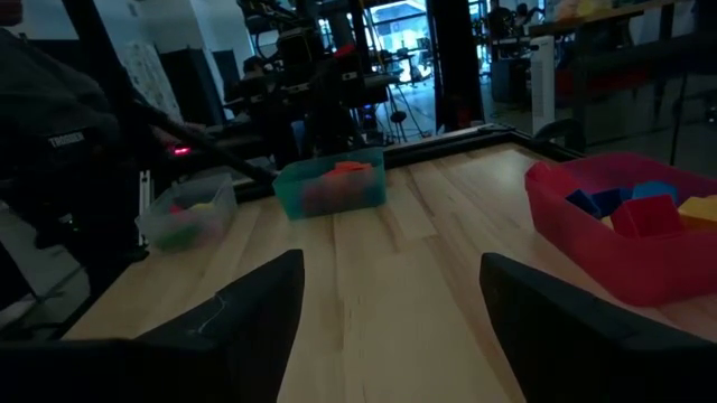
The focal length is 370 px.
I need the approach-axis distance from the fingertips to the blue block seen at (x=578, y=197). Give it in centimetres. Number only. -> 25.0
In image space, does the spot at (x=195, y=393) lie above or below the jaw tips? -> Below.
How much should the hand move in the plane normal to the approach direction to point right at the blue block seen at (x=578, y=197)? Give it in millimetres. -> right by 209, down by 67
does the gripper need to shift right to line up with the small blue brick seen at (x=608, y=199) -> Yep.
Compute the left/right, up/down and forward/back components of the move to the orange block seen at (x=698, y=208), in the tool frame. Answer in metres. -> right by 0.260, down by 0.050, forward by 0.175
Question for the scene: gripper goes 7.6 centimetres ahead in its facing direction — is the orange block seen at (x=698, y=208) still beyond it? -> Yep.
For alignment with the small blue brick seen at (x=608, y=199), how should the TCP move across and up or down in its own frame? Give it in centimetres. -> right by 23.8, down by 6.9
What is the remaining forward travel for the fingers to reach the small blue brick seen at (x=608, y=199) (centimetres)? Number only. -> 24.7
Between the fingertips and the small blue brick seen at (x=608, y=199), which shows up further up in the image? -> The small blue brick seen at (x=608, y=199).
